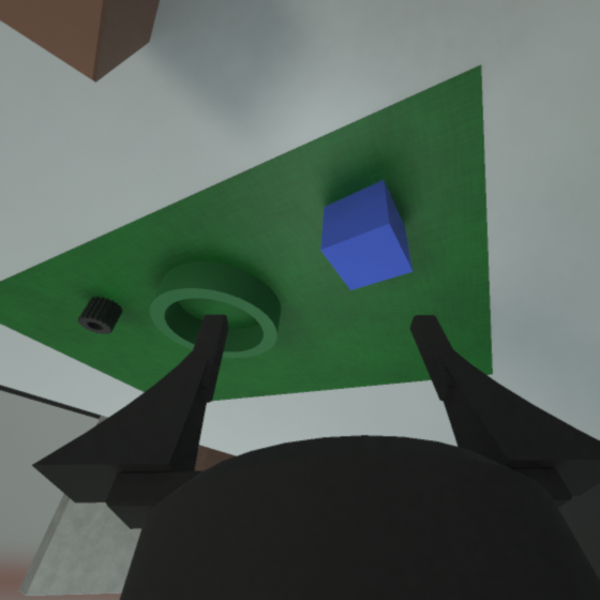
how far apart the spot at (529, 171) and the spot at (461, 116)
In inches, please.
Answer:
about 1.9 inches
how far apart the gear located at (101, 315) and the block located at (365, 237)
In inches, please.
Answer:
about 9.0 inches
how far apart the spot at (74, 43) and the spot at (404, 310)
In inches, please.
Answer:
about 8.8 inches
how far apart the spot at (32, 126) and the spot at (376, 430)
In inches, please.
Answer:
about 20.3 inches
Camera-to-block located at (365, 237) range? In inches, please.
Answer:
about 5.6 inches
